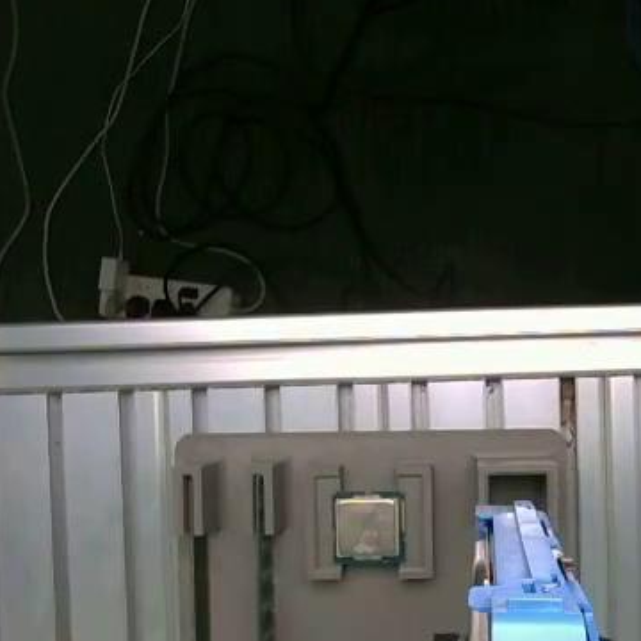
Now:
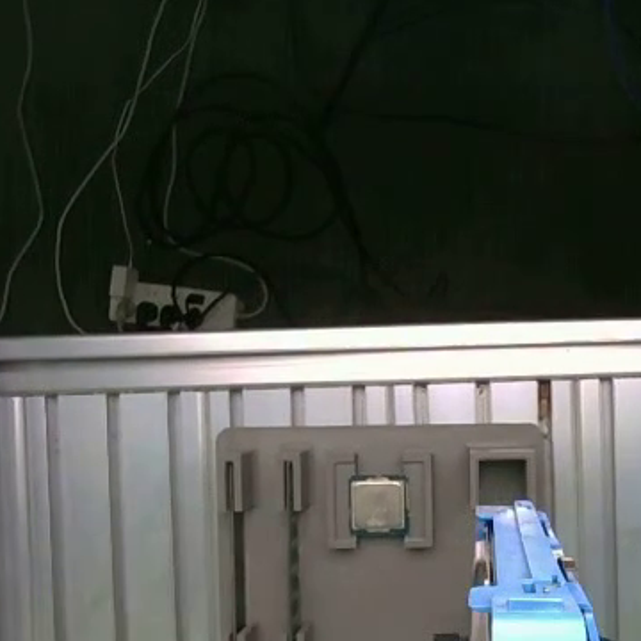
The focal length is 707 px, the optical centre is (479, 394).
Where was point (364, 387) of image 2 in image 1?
[351, 385]
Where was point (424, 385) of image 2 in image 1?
[423, 383]
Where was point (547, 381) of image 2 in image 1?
[570, 379]
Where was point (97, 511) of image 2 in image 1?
[36, 533]
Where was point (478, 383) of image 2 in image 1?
[487, 381]
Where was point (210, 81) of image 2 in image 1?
[205, 62]
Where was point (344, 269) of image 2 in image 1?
[346, 261]
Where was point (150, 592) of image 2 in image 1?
[99, 628]
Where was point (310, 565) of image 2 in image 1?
[287, 599]
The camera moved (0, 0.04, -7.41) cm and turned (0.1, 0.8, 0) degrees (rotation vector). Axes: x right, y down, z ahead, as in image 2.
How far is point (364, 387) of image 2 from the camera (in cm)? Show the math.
Same point in image 1: (351, 385)
Lens distortion: small
With the camera's turn undone = (351, 385) rotated by (-0.1, -0.8, 0) degrees = (341, 386)
Shift in x = 341 - 364 = -23 px
Pixels from centre = 341 - 479 = -138 px
Depth = (focal length * move right - pixels from centre * move ahead) / shift = (707 * 0 - (-138) * (-7.41)) / (-23) = (0 - 1022.58) / (-23) = -1022.58 / (-23) = 44.5 cm
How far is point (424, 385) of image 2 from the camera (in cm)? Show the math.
Same point in image 1: (423, 383)
Lens distortion: small
With the camera's turn undone = (423, 383) rotated by (-0.1, -0.8, 0) degrees = (413, 384)
Shift in x = 413 - 424 = -11 px
Pixels from centre = 413 - 479 = -66 px
Depth = (focal length * move right - pixels from centre * move ahead) / shift = (707 * 0 - (-66) * (-7.41)) / (-11) = (0 - 489.06) / (-11) = -489.06 / (-11) = 44.5 cm
